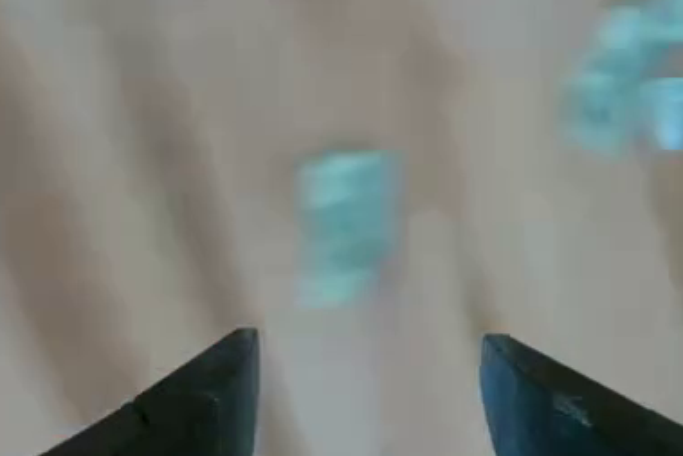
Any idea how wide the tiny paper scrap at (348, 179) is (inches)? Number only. 1.5
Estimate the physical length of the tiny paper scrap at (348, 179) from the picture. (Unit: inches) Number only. 2.5
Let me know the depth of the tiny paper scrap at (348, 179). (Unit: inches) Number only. 9.3
